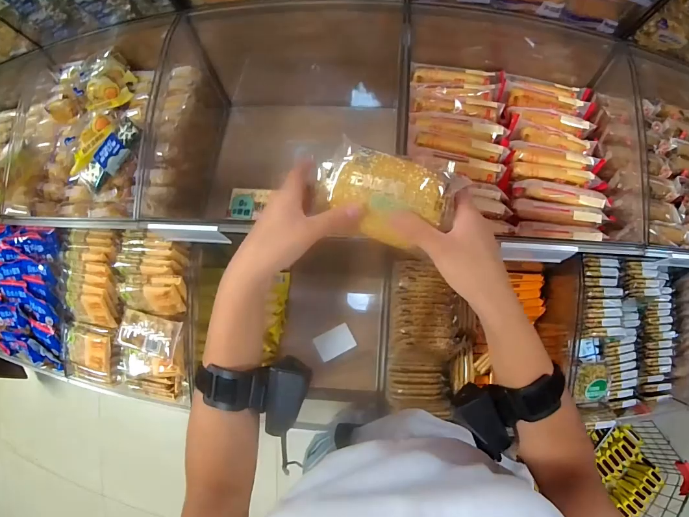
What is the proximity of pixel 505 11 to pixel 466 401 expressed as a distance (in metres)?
0.460

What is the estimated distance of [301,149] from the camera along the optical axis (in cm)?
59.5

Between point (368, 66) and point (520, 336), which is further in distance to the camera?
point (368, 66)

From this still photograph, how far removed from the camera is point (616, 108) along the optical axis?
0.475 meters

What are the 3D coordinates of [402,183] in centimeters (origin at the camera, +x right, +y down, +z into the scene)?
(4.7, -6.2, 32.4)

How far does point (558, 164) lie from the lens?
0.468 metres

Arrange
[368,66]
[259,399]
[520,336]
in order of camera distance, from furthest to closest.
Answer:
[368,66], [259,399], [520,336]

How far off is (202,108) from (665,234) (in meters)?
0.705

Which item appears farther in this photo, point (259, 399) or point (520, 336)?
point (259, 399)

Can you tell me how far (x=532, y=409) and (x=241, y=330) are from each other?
0.250 m

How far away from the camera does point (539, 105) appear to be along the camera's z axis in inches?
19.29

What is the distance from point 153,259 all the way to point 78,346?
0.246 meters

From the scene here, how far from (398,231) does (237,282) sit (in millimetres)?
136

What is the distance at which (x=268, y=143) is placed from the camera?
0.612 metres

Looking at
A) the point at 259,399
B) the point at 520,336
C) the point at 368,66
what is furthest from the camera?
the point at 368,66

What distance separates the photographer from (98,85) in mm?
497

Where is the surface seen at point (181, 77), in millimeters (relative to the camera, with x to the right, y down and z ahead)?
(-255, -273, 531)

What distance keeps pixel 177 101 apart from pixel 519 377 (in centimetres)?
56.3

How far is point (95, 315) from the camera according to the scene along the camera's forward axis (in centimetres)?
59.5

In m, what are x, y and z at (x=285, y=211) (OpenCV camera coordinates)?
(-0.048, -0.038, 0.320)

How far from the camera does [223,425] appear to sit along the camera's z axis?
301mm

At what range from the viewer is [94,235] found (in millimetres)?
596
